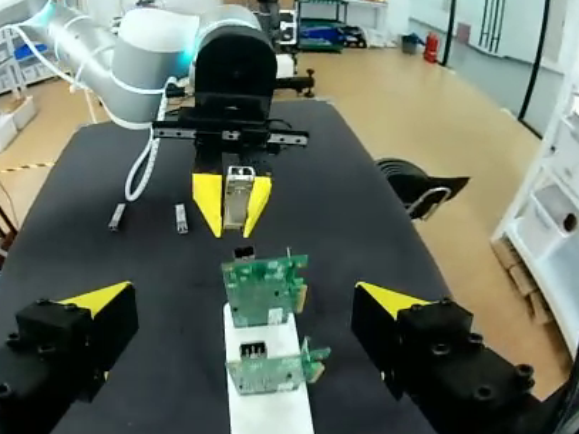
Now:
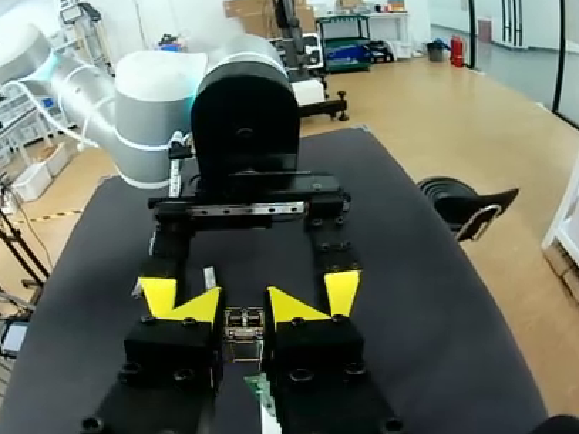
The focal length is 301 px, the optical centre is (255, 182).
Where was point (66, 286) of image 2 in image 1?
[45, 224]
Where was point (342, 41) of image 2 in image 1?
[317, 22]
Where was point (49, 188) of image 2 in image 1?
[13, 141]
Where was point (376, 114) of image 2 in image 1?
[341, 95]
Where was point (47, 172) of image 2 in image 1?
[13, 125]
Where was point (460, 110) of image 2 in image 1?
[425, 102]
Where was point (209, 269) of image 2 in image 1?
[181, 206]
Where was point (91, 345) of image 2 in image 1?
[70, 276]
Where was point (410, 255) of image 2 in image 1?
[360, 211]
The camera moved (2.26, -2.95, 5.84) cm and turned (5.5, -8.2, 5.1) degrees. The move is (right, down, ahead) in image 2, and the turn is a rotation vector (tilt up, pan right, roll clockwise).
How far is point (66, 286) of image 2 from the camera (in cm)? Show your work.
Same point in image 1: (45, 224)
Lens distortion: too large to triangulate
Estimated depth ≈ 42.2 cm
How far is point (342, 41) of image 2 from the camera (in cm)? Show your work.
Same point in image 1: (317, 22)
Lens distortion: too large to triangulate
Estimated depth ≈ 347.5 cm
